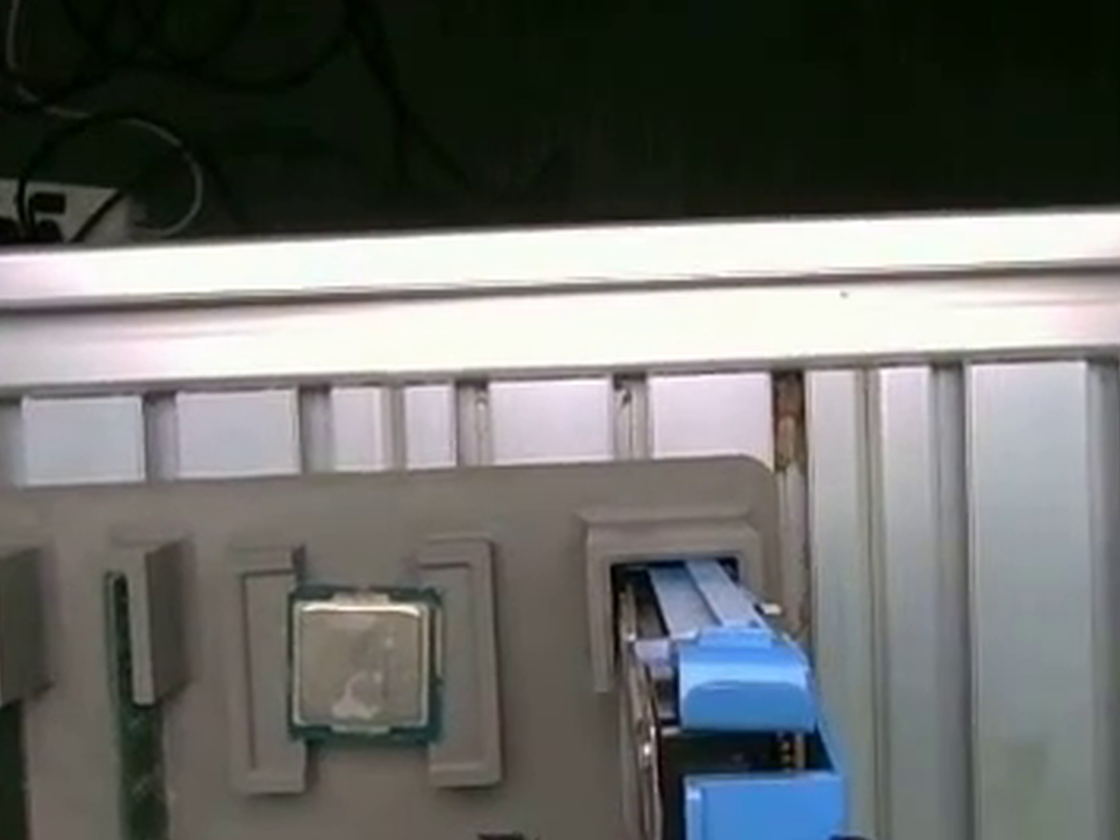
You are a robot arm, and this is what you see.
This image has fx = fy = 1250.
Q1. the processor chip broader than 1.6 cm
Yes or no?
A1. Yes.

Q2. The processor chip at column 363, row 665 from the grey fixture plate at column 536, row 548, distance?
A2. 4.9 cm.

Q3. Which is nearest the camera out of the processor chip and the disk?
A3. The disk.

